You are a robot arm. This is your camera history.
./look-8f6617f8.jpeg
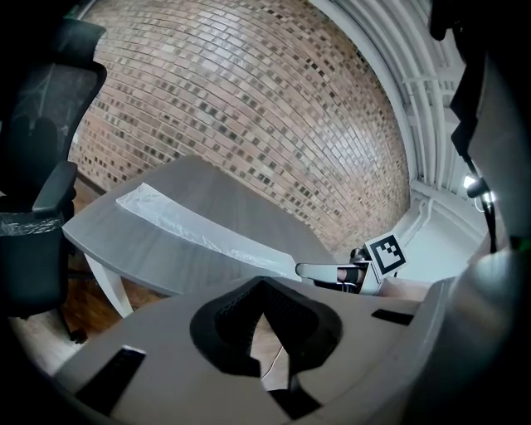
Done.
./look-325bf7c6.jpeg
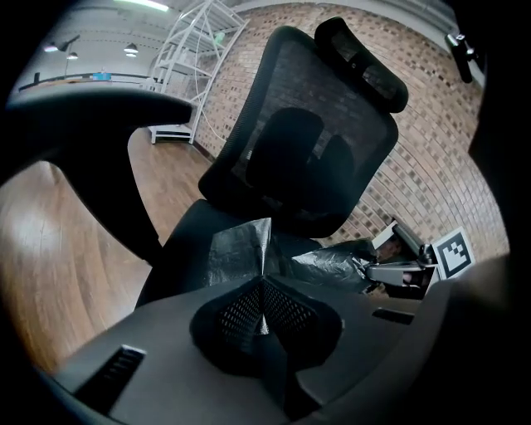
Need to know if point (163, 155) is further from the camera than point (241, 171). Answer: Yes.
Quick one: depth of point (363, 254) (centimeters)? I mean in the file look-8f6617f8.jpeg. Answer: 18.8 cm.
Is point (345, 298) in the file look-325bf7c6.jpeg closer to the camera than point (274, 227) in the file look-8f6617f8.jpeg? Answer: Yes.
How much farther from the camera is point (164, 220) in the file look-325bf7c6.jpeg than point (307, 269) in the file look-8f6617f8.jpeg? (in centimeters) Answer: 45.5 cm.
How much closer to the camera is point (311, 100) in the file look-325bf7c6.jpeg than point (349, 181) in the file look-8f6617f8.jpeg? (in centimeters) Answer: 87.3 cm.
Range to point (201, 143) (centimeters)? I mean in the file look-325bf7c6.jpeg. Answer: 151.9 cm.
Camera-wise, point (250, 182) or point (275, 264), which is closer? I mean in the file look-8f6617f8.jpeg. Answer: Point (275, 264).
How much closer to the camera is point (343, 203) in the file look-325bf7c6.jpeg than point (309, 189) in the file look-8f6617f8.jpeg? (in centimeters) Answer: 68.9 cm.
